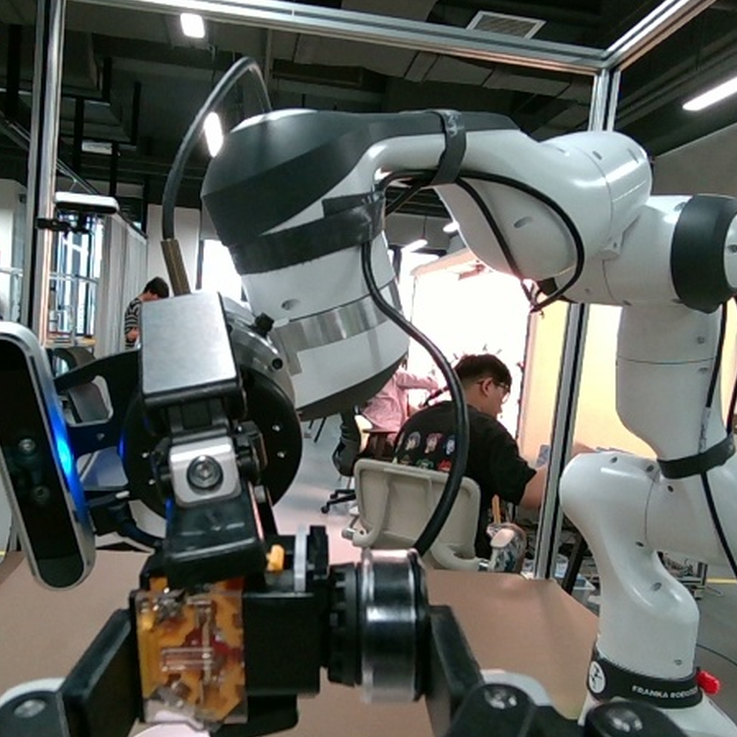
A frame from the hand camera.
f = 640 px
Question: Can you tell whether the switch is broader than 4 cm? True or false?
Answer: False.

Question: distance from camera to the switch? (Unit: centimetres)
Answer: 14.0 cm.

